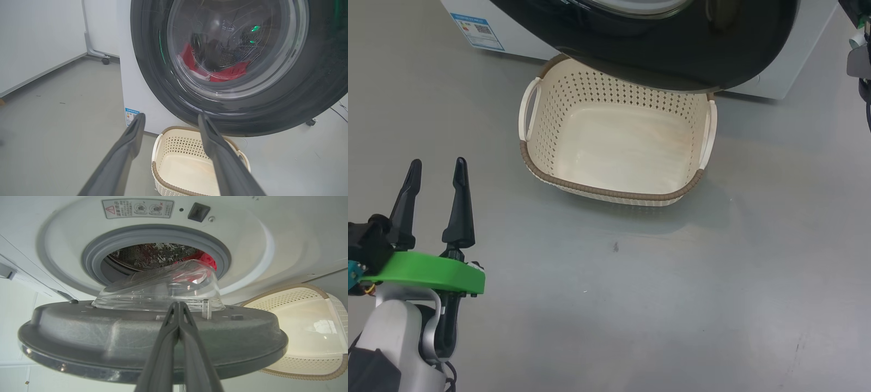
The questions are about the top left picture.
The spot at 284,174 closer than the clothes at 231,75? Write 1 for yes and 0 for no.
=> 0
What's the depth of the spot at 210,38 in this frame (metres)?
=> 0.37 metres.
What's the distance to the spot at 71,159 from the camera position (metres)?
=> It's about 0.44 metres away.
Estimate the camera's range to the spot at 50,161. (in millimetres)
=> Close to 413 millimetres.
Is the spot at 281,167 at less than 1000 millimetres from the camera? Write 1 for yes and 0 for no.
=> 1
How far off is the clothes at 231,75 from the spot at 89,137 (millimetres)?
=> 561 millimetres or so.
